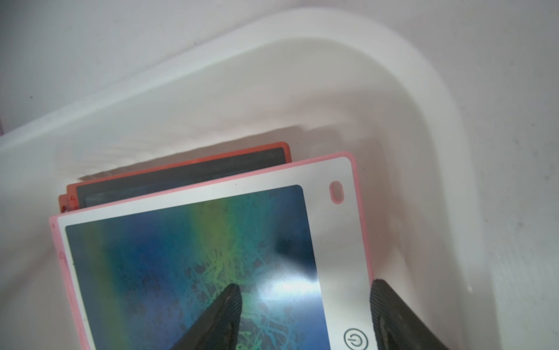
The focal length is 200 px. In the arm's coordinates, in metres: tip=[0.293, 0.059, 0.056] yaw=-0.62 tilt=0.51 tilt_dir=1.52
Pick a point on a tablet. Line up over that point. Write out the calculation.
Tablet: pixel (266, 230)
Spot straight below the gripper: (294, 269)
Gap right in the image ≈ -0.017 m
Gap up in the image ≈ 0.021 m
Image right, in the arm's axes = (cos(yaw), sin(yaw)) = (cos(-0.62), sin(-0.62)) = (0.814, -0.581)
Image up, in the arm's axes = (-sin(yaw), cos(yaw)) = (0.581, 0.814)
Move = gap right × image right + gap up × image up = -0.017 × (0.814, -0.581) + 0.021 × (0.581, 0.814) = (-0.002, 0.027) m
Goal = tip + move = (0.293, 0.059) + (-0.002, 0.027) = (0.291, 0.086) m
Distance to move = √((-0.002)² + 0.027²) = 0.027 m
Lined up already (within 0.02 m)? 0.027 ≥ 0.02, so no
